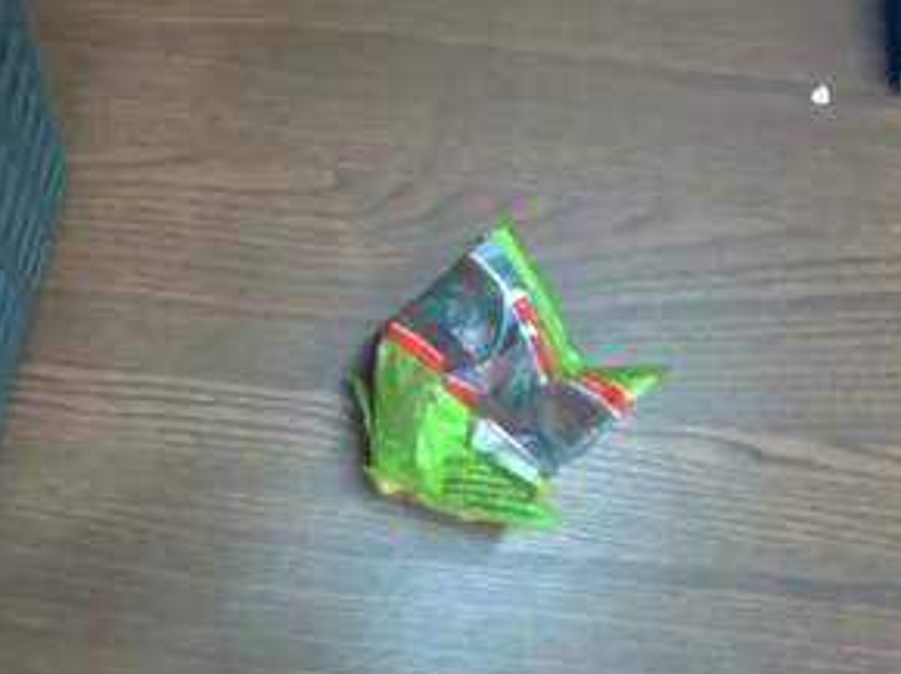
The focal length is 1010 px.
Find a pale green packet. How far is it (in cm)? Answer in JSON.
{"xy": [489, 402], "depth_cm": 48.3}
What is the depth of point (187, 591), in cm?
48.7
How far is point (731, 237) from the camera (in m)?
0.564
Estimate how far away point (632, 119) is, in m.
0.580
